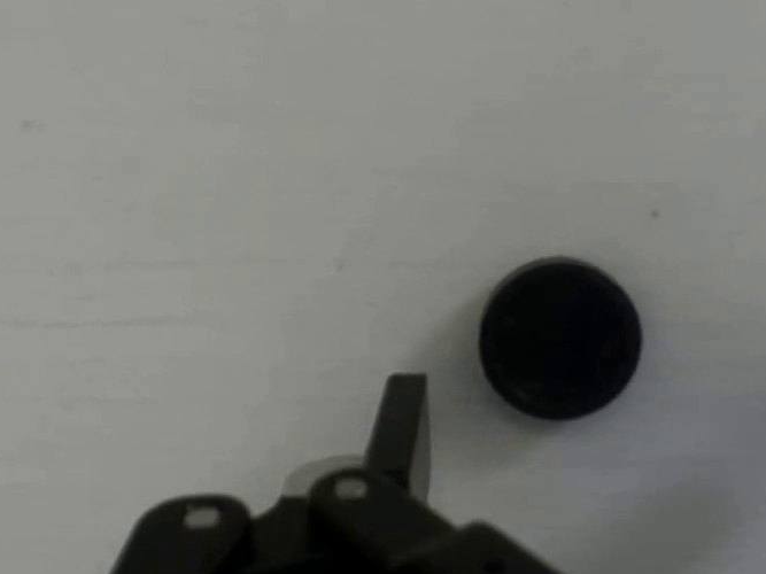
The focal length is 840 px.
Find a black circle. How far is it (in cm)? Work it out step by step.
Position in the image: (558, 330)
Edges: (501, 282), (616, 397)
Apparent size = √((616 - 501)² + (397 - 282)²) = 163 px
Physical size ≈ 3.2 cm
Distance from the camera = focal length · physical size / apparent size = 840 · 3.2 / 163 = 16.5 cm
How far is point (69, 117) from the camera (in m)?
0.155
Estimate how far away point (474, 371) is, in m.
0.170
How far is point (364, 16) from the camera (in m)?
0.154
